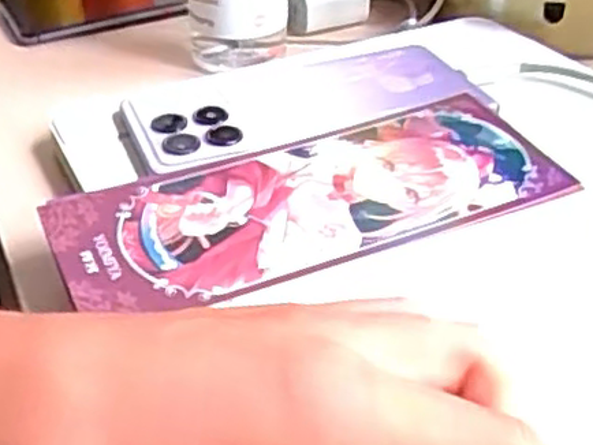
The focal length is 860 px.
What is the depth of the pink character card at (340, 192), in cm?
32.4
